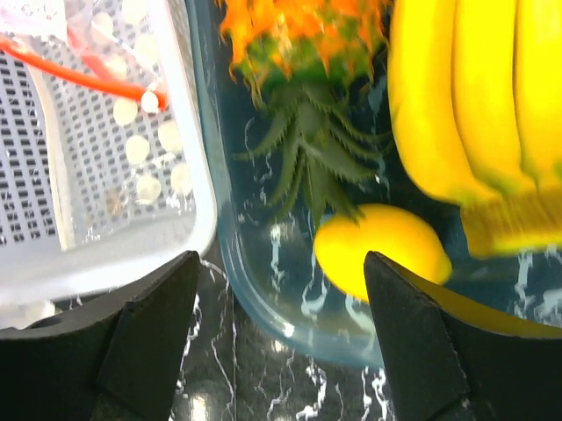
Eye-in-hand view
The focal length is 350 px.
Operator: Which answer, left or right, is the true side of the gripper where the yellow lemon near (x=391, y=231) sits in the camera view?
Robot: right
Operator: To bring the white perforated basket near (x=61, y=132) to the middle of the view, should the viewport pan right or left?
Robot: left
